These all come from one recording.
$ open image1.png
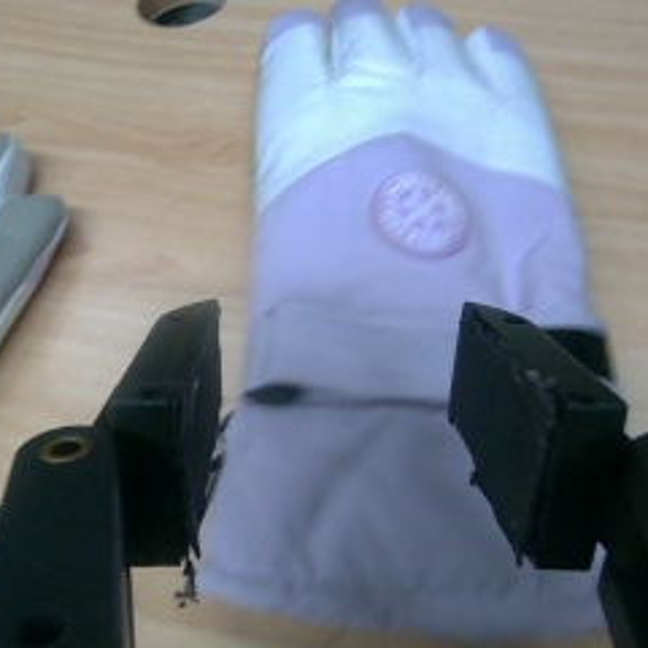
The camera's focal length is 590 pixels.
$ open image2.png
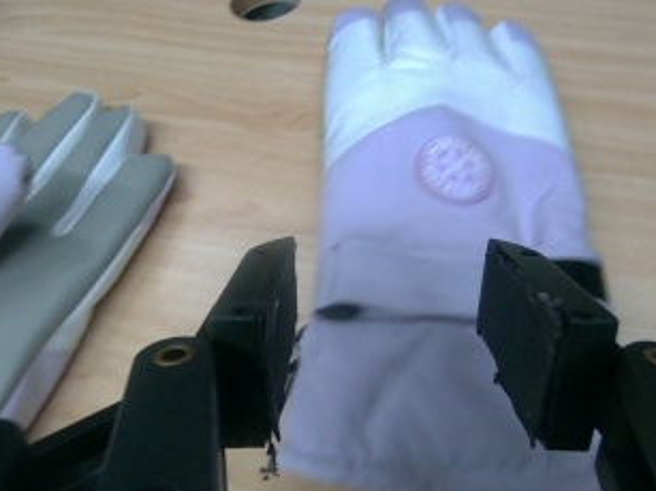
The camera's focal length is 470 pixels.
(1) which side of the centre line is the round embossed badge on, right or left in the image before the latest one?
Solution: right
